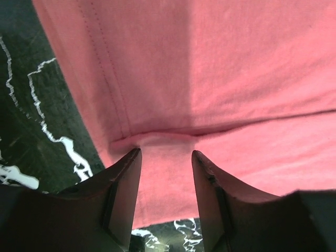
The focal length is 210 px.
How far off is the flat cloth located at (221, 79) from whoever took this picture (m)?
Around 0.128 m.

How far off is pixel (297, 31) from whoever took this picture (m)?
Around 0.115 m.

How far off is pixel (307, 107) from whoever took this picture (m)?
Around 0.147 m.

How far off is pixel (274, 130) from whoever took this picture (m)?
Around 0.157 m.

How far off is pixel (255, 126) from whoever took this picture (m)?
Around 0.152 m.

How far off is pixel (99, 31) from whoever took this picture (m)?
Around 0.105 m.

